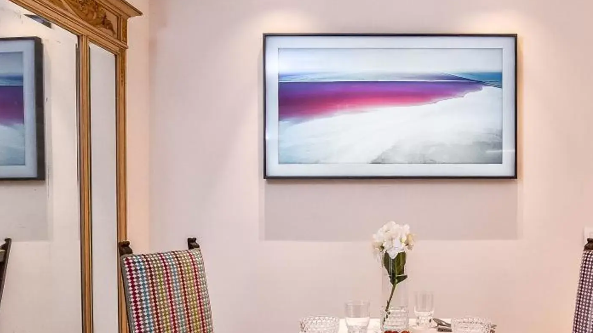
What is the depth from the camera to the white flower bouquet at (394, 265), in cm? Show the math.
Edges: (373, 235), (387, 316)
Actual size across the view ~ 30.0 cm
Apparent size = sqrt((387 - 373)**2 + (316 - 235)**2) = 82 px
Focal length ~ 550 px
Distance = focal length * actual size / apparent size = 550 * 30.0 / 82 = 201.2 cm
